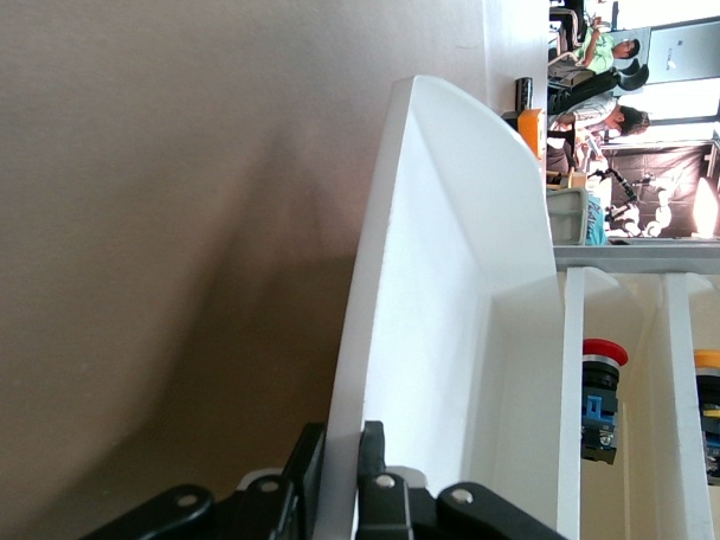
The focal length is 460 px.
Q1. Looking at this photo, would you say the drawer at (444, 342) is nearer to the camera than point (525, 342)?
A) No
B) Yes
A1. B

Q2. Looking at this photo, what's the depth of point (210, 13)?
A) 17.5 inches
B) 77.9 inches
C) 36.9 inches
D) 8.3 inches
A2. D

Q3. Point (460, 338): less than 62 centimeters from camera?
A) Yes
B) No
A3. A

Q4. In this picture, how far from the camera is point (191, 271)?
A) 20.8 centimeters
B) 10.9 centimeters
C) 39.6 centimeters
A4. A

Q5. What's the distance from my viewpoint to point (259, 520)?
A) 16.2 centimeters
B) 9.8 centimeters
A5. B

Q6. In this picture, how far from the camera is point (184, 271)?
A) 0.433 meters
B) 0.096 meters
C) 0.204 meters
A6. C

